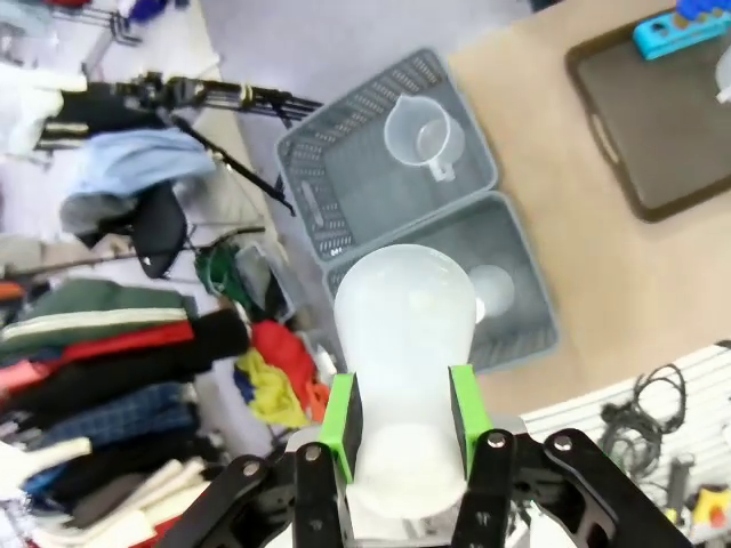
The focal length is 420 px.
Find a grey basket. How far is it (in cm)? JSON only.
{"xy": [354, 194], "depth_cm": 73.1}
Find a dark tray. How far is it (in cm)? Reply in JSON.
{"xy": [660, 126], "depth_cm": 47.7}
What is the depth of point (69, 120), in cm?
143.8
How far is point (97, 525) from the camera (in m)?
0.958
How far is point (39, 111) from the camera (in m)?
1.269
